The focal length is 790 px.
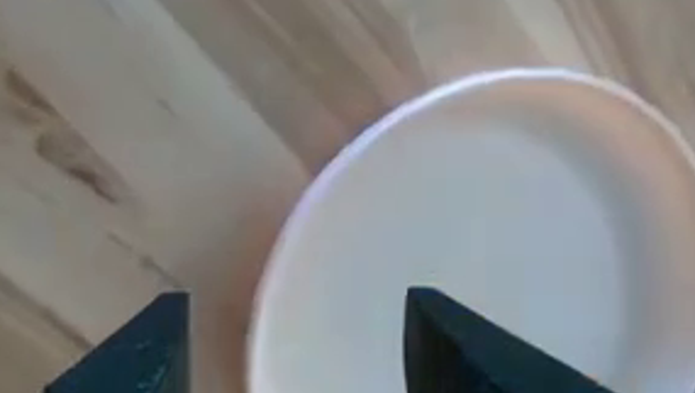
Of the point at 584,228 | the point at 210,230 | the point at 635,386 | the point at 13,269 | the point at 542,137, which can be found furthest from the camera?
the point at 635,386

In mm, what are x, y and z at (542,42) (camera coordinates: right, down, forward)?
(66, -53, 287)

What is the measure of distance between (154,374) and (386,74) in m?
0.201

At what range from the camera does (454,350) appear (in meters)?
0.088

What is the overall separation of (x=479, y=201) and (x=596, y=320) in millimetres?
78

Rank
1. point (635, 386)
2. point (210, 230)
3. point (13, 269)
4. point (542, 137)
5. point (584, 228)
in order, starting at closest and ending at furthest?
point (13, 269)
point (210, 230)
point (542, 137)
point (584, 228)
point (635, 386)

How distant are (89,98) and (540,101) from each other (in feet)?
0.497

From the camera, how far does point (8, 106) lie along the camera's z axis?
218mm

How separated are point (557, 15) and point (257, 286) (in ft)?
0.457

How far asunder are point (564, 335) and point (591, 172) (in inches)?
2.57

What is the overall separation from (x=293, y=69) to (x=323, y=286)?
7.4cm

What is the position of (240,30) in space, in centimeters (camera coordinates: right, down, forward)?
(-3.3, -5.1, 24.1)

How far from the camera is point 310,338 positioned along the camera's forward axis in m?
0.272

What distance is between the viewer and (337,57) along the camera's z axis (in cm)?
25.7

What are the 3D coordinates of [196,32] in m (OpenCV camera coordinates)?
(-0.046, -0.050, 0.236)

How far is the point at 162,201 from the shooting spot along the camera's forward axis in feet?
0.802

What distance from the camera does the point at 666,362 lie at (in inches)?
13.20

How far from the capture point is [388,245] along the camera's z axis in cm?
27.9

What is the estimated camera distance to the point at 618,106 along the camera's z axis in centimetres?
28.6

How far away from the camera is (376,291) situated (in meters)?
0.282

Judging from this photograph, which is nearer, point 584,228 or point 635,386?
point 584,228

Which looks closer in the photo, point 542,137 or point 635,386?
point 542,137

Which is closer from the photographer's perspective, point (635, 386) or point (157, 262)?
point (157, 262)
